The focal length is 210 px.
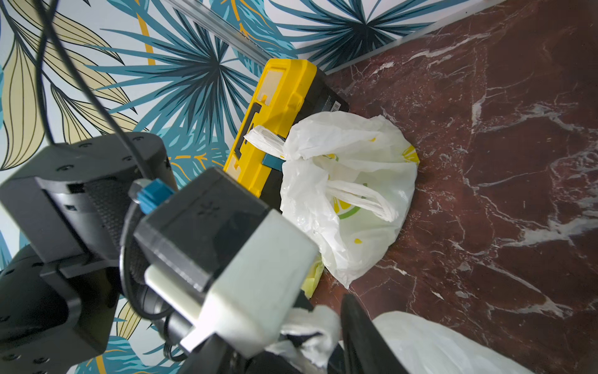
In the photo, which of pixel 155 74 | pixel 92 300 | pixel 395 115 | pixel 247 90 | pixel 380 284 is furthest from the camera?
pixel 247 90

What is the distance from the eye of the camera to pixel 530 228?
0.765 ft

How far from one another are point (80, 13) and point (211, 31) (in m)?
0.270

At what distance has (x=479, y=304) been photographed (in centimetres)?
25.1

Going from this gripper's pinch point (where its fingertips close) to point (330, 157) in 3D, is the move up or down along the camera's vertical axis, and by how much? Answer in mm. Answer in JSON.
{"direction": "up", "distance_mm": 87}

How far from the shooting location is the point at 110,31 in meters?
0.470

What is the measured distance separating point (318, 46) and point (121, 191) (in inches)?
23.25

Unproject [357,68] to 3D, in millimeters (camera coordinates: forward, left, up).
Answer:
(521, -157, 267)

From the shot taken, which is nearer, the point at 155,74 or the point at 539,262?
the point at 539,262

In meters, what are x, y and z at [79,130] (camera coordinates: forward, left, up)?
(0.460, 0.470, 0.110)

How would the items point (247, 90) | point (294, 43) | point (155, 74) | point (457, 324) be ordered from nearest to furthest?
point (457, 324), point (155, 74), point (294, 43), point (247, 90)

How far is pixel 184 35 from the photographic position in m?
0.554

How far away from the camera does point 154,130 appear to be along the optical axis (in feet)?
1.769

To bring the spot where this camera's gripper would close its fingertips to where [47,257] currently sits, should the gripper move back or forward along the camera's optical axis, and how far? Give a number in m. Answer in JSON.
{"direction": "forward", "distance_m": 0.023}

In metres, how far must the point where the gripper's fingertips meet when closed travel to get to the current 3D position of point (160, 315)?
0.098

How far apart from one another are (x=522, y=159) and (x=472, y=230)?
95mm

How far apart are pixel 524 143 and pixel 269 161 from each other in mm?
385

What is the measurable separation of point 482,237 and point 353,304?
278mm

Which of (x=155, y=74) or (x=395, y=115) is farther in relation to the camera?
(x=155, y=74)

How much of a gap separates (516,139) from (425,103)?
138 millimetres

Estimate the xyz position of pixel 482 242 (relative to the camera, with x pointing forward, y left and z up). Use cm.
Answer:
(26.2, -23.6, -6.7)

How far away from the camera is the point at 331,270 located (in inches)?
15.00

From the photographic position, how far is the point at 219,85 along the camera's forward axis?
617 mm

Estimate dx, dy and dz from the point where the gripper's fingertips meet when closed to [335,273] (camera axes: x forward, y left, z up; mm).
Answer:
(284, -75, -100)

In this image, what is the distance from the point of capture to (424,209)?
1.057 ft

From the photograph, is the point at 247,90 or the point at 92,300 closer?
the point at 92,300

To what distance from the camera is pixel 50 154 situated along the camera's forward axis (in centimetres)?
11.8
